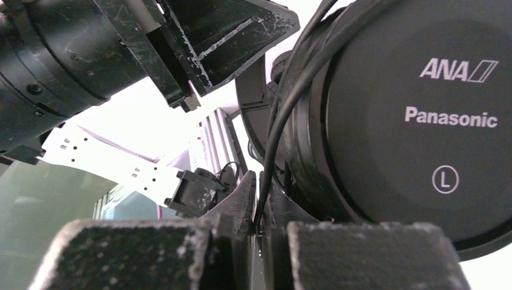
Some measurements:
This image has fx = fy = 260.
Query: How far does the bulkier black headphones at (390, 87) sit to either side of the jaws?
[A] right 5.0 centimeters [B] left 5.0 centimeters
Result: [A]
